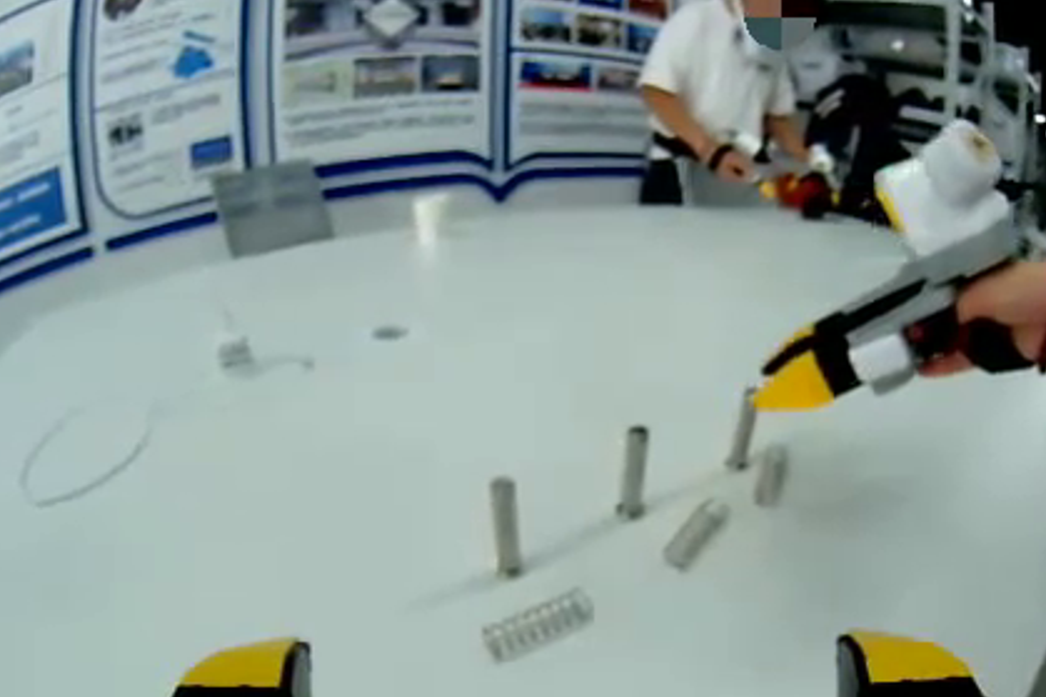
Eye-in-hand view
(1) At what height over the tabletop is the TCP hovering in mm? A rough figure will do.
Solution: I'd estimate 104 millimeters.
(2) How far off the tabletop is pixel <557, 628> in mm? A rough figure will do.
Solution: Its height is 0 millimeters.
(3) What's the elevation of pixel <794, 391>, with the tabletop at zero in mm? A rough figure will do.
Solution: It's 78 millimeters up.
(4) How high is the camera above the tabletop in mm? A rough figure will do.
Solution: The camera is at 211 millimeters.
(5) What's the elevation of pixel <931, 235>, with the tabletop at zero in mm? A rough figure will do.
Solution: Its height is 183 millimeters.
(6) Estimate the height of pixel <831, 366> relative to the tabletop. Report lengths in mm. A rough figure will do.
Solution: It's 98 millimeters up.
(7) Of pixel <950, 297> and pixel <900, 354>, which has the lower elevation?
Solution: Pixel <900, 354> is lower.
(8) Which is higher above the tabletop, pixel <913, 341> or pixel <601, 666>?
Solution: It's pixel <913, 341>.
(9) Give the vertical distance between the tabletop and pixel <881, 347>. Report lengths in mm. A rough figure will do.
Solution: Its height is 120 millimeters.
